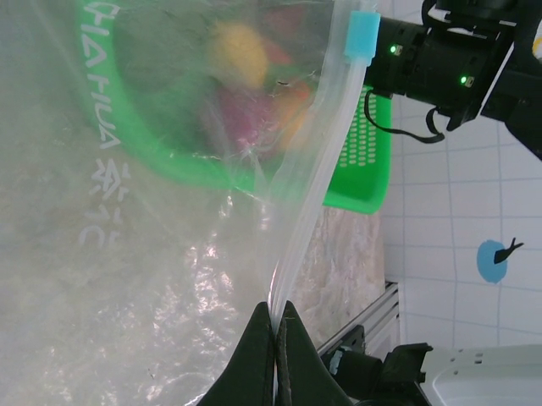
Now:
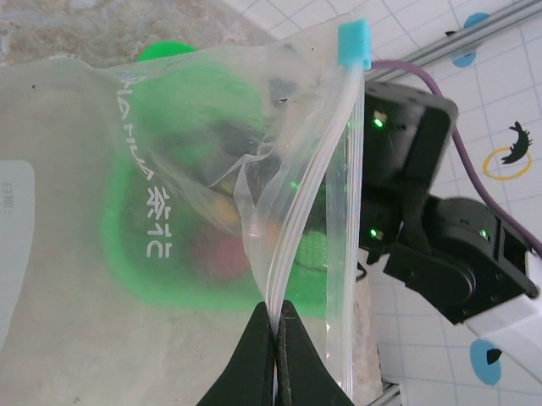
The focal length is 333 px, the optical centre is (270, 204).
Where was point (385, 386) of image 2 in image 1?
[386, 284]
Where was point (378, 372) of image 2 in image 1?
[382, 272]
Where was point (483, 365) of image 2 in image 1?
[489, 265]
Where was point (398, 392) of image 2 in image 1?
[396, 290]
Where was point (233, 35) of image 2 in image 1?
out of view
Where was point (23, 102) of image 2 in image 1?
out of view
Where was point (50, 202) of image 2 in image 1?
out of view
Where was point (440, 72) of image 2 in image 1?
out of view
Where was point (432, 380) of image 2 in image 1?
[433, 278]
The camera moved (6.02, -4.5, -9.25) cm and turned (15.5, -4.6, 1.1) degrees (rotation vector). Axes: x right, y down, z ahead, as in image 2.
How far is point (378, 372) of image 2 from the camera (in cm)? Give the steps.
In image 1: (382, 272)
Lens distortion: small
With the camera's turn undone = (382, 272) rotated by (-15.5, 4.6, -1.1) degrees = (428, 375)
Disparity in x = 428 - 378 = 50 px
Pixels from centre = 428 - 270 = 158 px
Depth = (focal length · move right - pixels from centre · move ahead) / disparity = (333 · 6.02 - 158 · (-9.25)) / 50 = (2004.66 - (-1461.5)) / 50 = 3466.16 / 50 = 69.3 cm
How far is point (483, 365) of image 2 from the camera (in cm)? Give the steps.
In image 1: (489, 265)
Lens distortion: small
With the camera's turn undone = (489, 265) rotated by (-15.5, 4.6, -1.1) degrees = (556, 368)
Disparity in x = 556 - 483 = 73 px
Pixels from centre = 556 - 270 = 286 px
Depth = (focal length · move right - pixels from centre · move ahead) / disparity = (333 · 6.02 - 286 · (-9.25)) / 73 = (2004.66 - (-2645.5)) / 73 = 4650.16 / 73 = 63.7 cm
